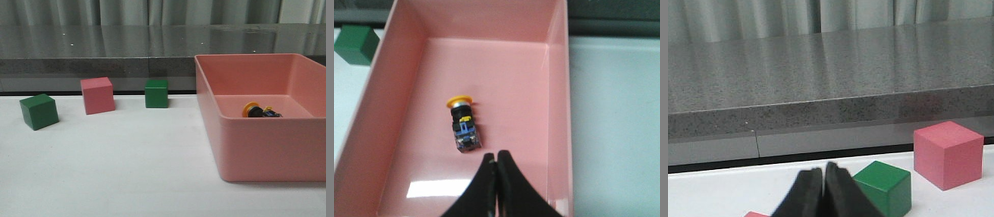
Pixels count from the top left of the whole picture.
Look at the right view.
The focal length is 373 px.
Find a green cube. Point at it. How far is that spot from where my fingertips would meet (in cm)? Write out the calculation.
Where the fingertips would meet: pixel (821, 214), depth ≈ 11.6 cm
Green cube: pixel (884, 190), depth ≈ 38.8 cm
Forward = object depth − fingertip depth = 38.8 − 11.6 = 27.2 cm
Right of the fingertips ≈ 6.5 cm
Down from the fingertips ≈ 5.2 cm
Straight-line distance = √(forward² + right² + down²) = √(27.2² + 6.5² + 5.2²) = 28.4 cm
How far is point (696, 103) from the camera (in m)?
0.561
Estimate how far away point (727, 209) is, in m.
0.466
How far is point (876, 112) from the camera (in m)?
0.537
